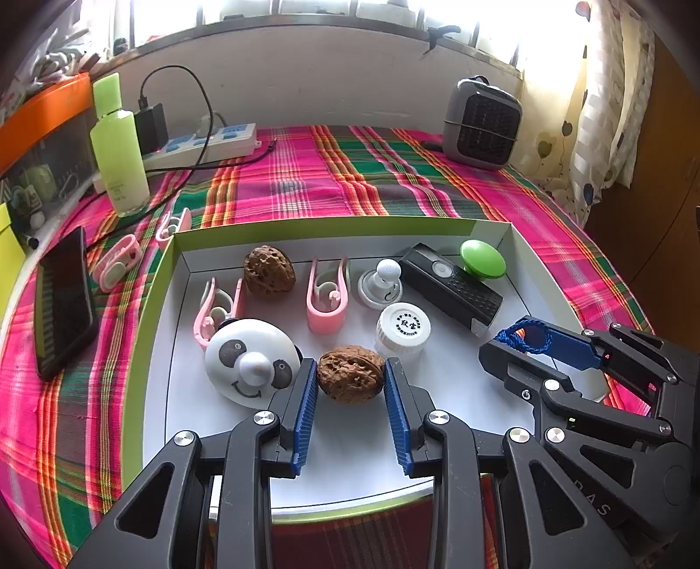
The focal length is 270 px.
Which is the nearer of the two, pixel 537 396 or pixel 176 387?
pixel 537 396

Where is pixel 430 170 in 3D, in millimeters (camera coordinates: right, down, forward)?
(102, -161, 304)

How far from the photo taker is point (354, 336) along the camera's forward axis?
0.473 ft

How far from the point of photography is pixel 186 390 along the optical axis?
0.369 feet

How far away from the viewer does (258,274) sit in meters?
0.135

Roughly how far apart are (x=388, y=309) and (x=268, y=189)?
0.169 metres

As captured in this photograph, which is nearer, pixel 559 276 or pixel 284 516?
pixel 284 516

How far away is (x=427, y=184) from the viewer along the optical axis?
0.270m

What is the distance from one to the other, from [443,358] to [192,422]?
13.6 centimetres

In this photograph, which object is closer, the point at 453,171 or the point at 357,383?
the point at 357,383

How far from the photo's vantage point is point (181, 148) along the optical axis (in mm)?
254

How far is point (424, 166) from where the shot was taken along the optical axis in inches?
12.21

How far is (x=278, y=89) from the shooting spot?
0.368 meters

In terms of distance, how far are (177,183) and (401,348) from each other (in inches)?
11.45

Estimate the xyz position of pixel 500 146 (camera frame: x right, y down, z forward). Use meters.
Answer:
(0.219, -0.219, 0.304)

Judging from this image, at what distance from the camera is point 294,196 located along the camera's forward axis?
225 mm

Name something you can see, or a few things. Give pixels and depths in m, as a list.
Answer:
- green mushroom-shaped button (482, 258): 0.150 m
- brown wrinkled walnut (350, 378): 0.104 m
- white ribbed bottle cap (402, 328): 0.128 m
- white dome-shaped panda toy (251, 361): 0.104 m
- black rectangular lamp (453, 286): 0.144 m
- white knob (381, 280): 0.144 m

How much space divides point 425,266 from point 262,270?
3.56 inches
